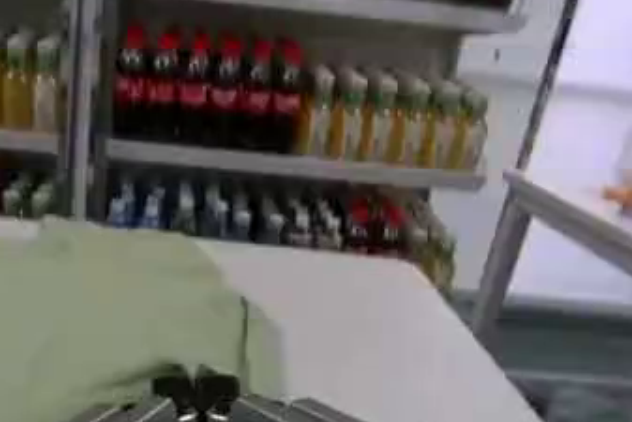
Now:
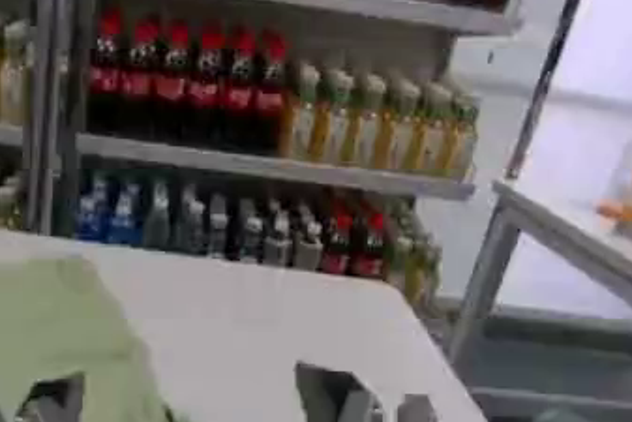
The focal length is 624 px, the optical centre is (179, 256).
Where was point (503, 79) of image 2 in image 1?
[509, 76]
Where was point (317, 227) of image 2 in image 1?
[336, 222]
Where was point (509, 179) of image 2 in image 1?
[518, 168]
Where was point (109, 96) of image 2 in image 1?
[136, 104]
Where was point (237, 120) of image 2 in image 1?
[257, 123]
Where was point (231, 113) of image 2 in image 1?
[251, 116]
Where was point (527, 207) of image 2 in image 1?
[537, 194]
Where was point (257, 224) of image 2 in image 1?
[279, 220]
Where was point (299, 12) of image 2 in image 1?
[311, 18]
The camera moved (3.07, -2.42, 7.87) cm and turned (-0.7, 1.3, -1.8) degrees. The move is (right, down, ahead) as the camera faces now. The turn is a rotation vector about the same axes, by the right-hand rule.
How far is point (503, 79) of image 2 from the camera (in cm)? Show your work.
In image 1: (509, 76)
Lens distortion: small
With the camera's turn undone = (509, 76) rotated by (0.7, -1.3, 1.8) degrees = (498, 80)
Disparity in x = 498 - 503 = -5 px, too small to triangulate
Depth by eye ≈ 177.0 cm
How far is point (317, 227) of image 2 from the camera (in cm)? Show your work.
In image 1: (336, 222)
Lens distortion: small
With the camera's turn undone = (336, 222) rotated by (0.7, -1.3, 1.8) degrees = (322, 219)
Disparity in y = 219 - 227 = -8 px, too small to triangulate
Depth by eye ≈ 142.8 cm
